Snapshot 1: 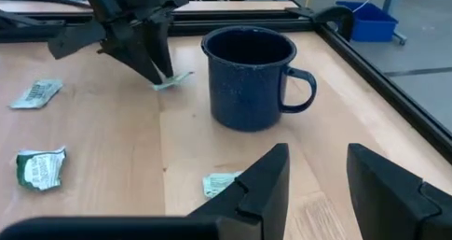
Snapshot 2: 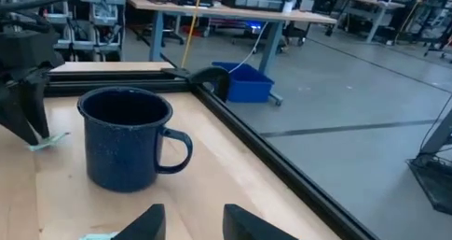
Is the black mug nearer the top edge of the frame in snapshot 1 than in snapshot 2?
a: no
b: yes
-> b: yes
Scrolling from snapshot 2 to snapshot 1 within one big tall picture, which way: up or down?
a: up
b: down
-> b: down
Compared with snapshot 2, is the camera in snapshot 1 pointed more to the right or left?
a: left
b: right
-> a: left
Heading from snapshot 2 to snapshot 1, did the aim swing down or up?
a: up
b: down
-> b: down
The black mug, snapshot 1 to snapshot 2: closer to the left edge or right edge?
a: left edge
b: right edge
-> a: left edge
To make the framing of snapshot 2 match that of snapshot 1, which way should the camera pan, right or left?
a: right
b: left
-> b: left
